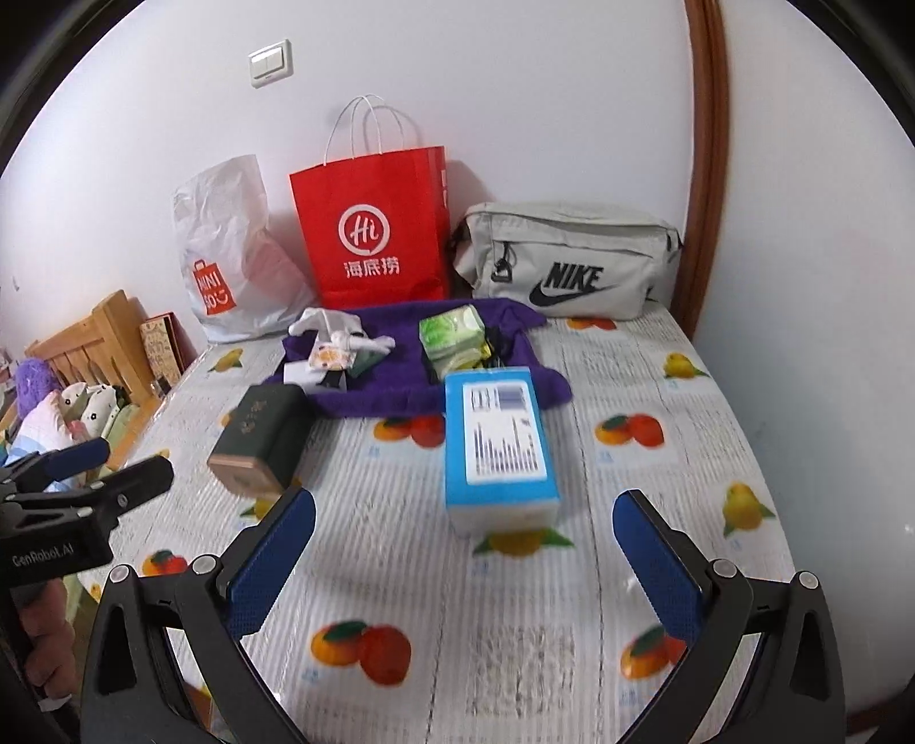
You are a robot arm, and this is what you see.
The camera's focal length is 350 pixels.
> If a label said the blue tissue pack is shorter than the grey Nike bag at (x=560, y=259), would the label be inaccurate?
No.
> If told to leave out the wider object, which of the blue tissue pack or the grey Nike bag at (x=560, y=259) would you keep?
The blue tissue pack.
